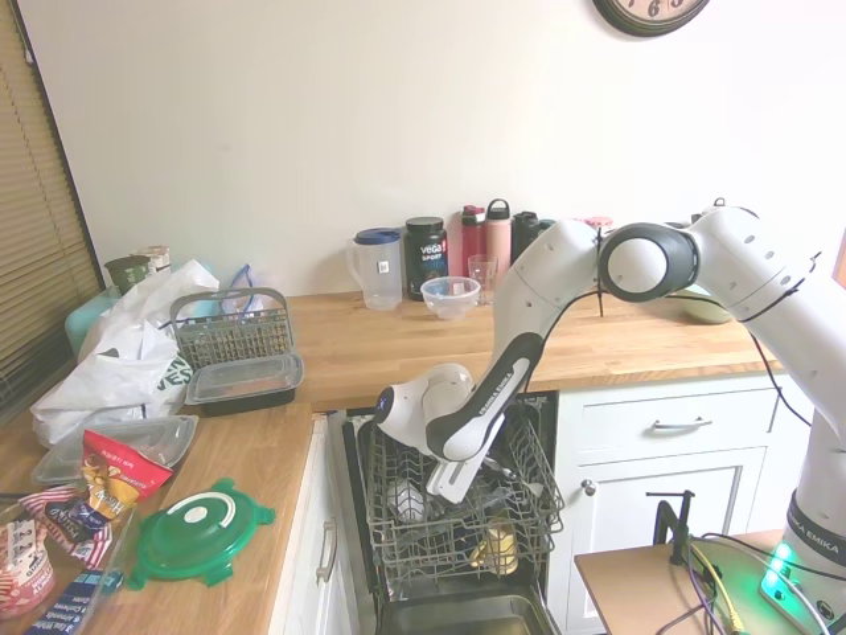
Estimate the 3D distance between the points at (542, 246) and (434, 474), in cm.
48.7
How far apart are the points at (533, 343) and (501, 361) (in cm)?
5.4
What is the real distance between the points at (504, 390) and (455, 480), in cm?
29.7
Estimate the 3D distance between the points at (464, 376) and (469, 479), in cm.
24.1
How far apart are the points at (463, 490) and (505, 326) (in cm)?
39.6
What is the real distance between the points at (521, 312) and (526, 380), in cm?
10.4
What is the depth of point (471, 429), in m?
0.808
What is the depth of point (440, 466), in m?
0.992
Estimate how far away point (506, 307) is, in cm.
78.2
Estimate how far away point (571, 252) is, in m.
0.727
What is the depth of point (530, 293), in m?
0.760
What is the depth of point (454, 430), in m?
0.808
